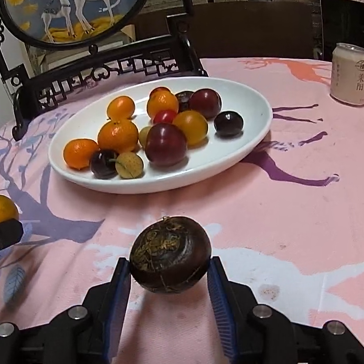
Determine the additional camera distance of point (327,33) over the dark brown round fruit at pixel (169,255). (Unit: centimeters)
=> 70.6
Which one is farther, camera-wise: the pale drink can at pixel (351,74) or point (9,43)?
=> point (9,43)
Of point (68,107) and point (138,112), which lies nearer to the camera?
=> point (138,112)
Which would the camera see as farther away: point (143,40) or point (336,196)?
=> point (143,40)
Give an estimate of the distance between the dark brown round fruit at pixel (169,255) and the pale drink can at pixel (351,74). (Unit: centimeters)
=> 36.3
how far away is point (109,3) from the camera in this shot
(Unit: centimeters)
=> 37.2
